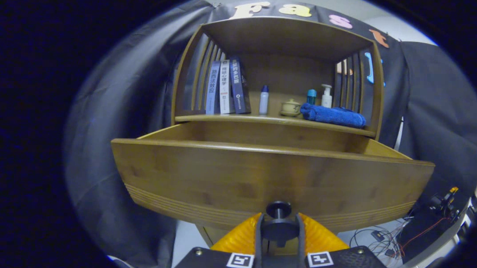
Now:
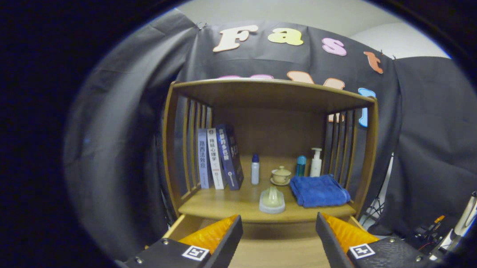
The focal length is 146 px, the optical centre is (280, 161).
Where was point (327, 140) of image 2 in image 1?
[336, 87]
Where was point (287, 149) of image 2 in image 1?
[297, 89]
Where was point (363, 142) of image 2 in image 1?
[372, 98]
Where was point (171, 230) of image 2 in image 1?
[160, 131]
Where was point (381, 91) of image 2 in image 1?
[387, 59]
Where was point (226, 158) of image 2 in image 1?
[236, 82]
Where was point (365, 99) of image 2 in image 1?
[364, 37]
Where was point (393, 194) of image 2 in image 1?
hidden
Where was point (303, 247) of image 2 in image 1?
hidden
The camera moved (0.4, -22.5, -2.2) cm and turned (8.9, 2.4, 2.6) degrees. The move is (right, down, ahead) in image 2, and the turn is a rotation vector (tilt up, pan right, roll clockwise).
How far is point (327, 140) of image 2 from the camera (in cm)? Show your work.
Match in image 1: (336, 87)
Lens distortion: too large to triangulate
Depth ≈ 65.2 cm
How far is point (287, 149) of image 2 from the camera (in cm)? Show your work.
Match in image 1: (297, 89)
Lens distortion: too large to triangulate
Depth ≈ 66.5 cm
